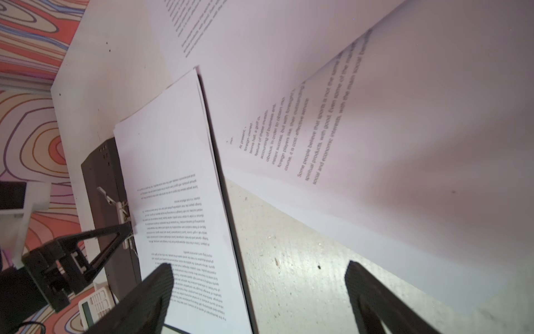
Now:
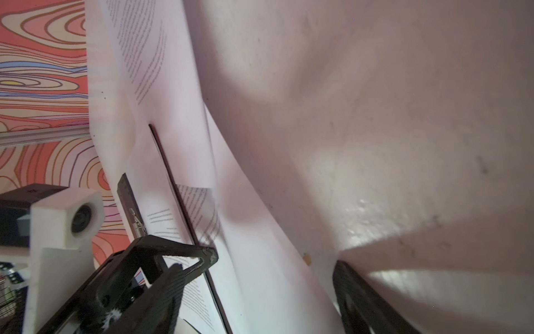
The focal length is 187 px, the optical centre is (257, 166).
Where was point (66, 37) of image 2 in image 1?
out of view
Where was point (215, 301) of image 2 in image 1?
[241, 293]
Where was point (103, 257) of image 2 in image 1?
[37, 244]
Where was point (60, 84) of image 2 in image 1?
[33, 20]
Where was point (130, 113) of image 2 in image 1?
[161, 72]
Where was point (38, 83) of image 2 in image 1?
[3, 10]
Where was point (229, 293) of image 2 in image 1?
[272, 281]
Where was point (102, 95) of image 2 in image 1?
[106, 46]
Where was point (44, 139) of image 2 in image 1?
out of view
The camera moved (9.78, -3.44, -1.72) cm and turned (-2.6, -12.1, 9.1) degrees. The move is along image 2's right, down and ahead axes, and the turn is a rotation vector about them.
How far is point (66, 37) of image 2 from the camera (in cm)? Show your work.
Match in image 1: out of view, so can't triangulate
Depth ~ 38.0 cm
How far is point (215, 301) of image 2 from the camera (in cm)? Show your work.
Match in image 1: (241, 293)
Lens distortion: small, but non-square pixels can throw off triangulation
Depth ~ 22.8 cm
